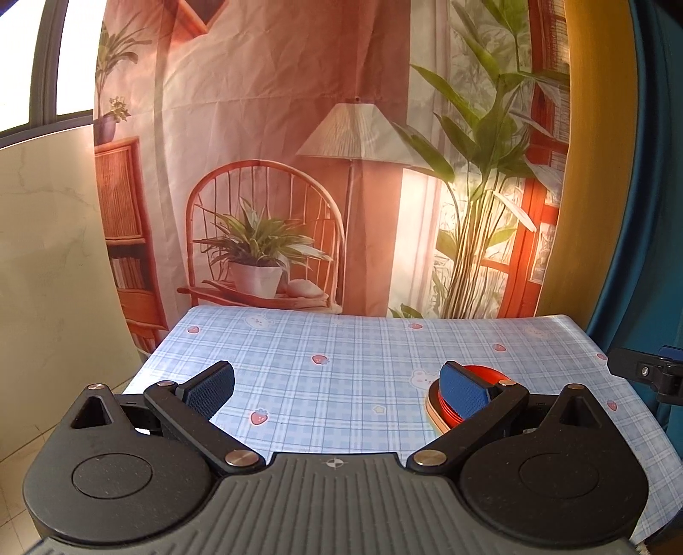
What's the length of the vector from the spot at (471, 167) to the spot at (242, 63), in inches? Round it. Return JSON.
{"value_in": 21}

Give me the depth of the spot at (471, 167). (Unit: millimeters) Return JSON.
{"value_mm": 599}

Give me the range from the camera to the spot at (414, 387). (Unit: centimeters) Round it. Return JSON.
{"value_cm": 49}

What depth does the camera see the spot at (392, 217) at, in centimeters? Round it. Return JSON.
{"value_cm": 68}

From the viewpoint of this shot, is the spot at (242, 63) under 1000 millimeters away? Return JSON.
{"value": true}

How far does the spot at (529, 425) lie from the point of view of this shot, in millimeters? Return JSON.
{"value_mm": 84}

